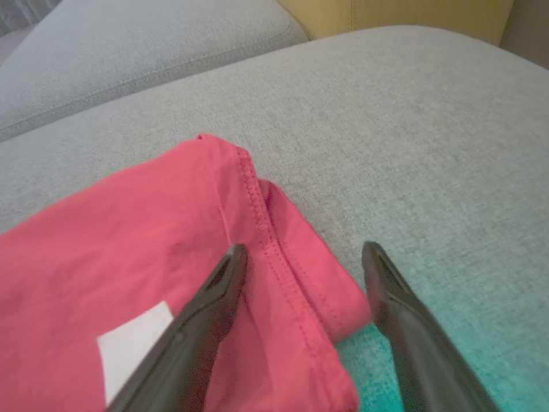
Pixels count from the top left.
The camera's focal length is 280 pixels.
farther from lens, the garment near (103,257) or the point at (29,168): the point at (29,168)
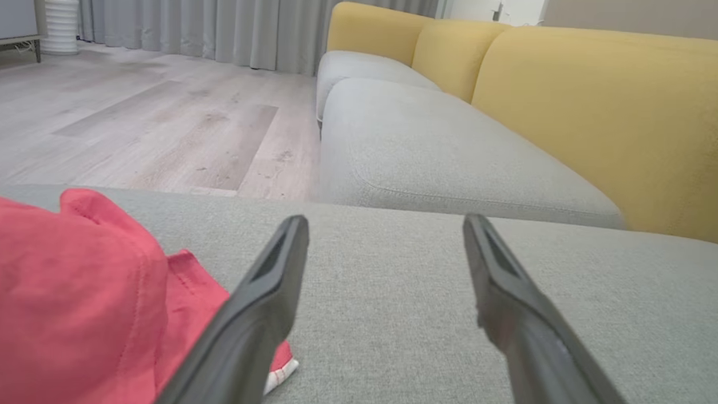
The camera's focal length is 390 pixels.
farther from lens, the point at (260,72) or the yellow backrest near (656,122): the point at (260,72)
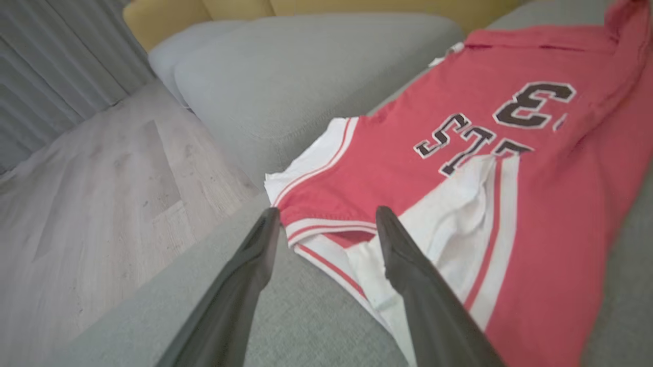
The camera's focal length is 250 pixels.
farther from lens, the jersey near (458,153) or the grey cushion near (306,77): the grey cushion
